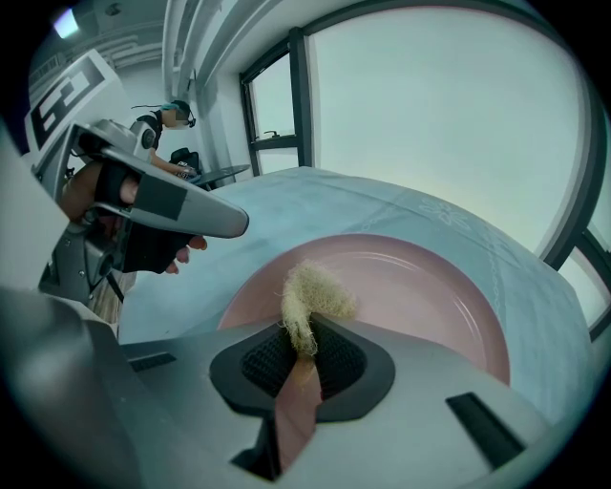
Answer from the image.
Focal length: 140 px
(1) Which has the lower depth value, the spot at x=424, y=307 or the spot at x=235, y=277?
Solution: spot at x=424, y=307
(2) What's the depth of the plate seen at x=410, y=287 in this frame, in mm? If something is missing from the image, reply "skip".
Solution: 143
